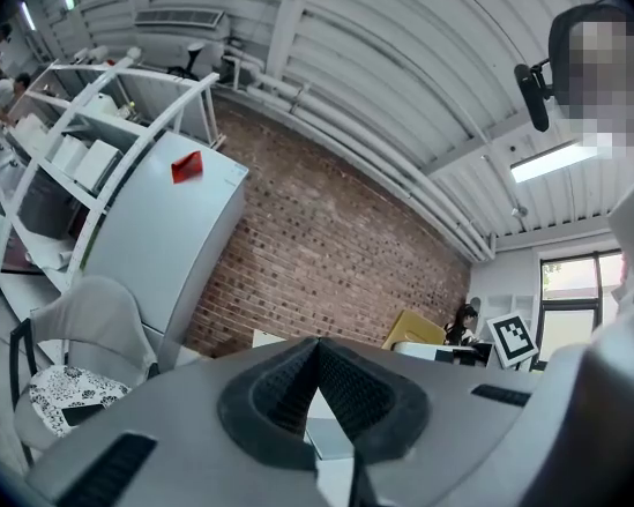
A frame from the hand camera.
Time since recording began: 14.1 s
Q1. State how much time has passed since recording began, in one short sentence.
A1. 14.1 s have passed since recording began.

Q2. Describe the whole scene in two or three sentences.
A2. This is a wide-angle, tilted view of an indoor workspace with a brick wall and a white ceiling with exposed pipes. A pale work surface and white shelving frame stand on the left near a chair, and a window is on the right. Dark gripper fingers are visible at the bottom of the view.

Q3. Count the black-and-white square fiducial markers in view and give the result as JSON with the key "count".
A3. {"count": 1}

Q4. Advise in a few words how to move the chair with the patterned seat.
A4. Lift it by its frame.

Q5. Please give distance of the spot at (x=414, y=332) from point (x=291, y=118). (in feet) Digits only.
A5. 6.1

